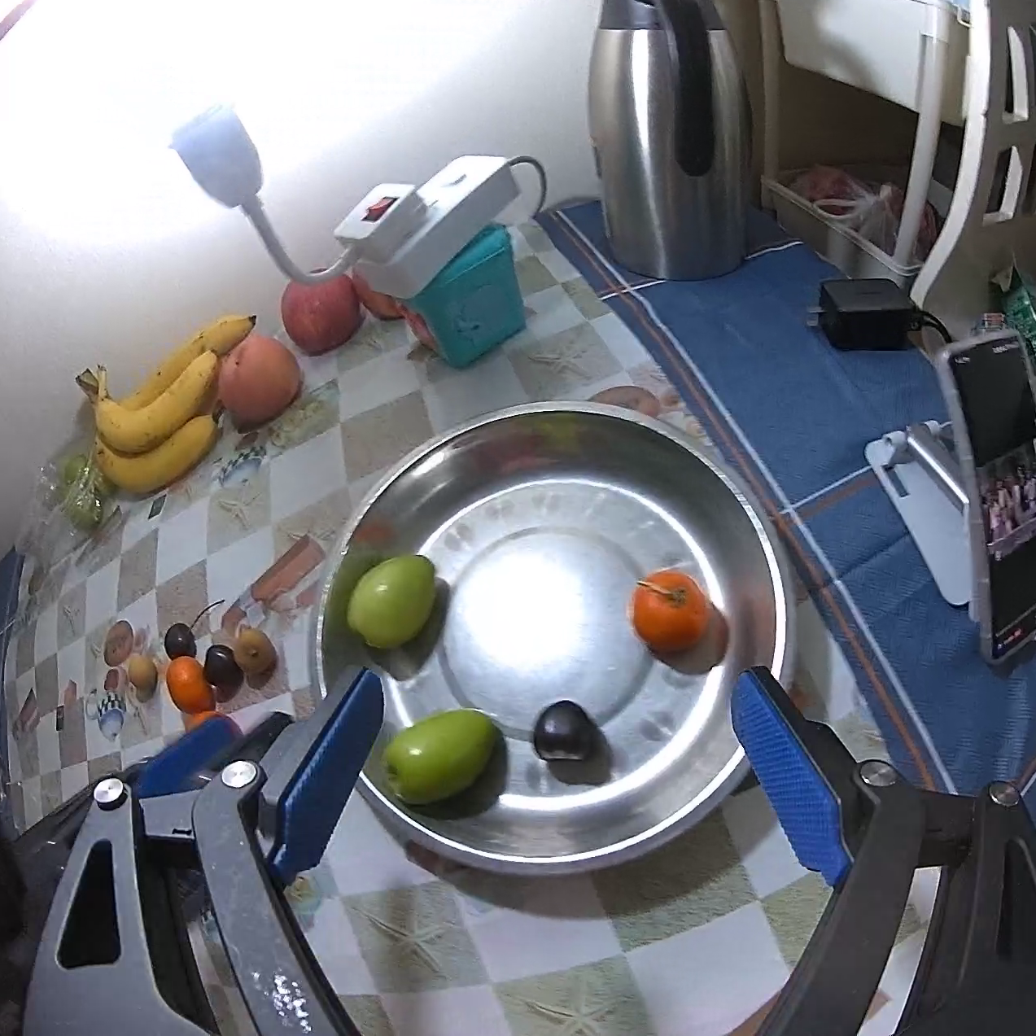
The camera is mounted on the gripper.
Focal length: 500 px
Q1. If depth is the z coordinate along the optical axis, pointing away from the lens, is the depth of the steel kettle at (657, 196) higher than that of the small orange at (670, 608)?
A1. yes

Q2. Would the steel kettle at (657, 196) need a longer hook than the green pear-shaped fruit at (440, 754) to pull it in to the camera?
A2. yes

